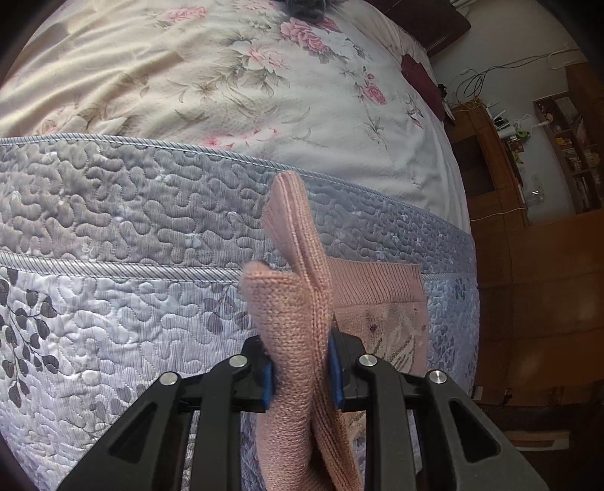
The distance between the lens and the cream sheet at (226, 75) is 0.284 metres.
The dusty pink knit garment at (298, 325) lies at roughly 0.092 metres from the camera.
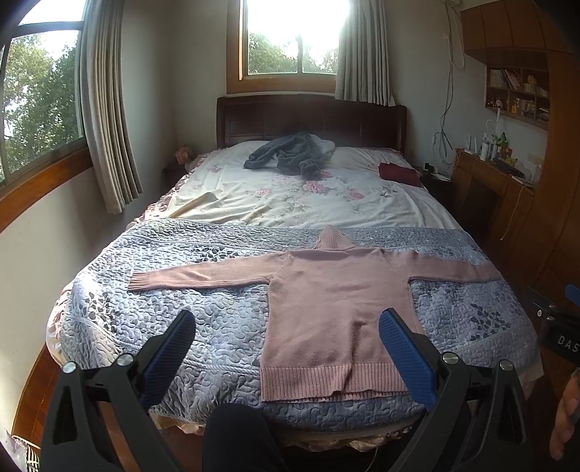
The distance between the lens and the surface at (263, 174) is 1.517 metres.
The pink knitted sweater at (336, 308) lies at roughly 0.618 metres from the camera.
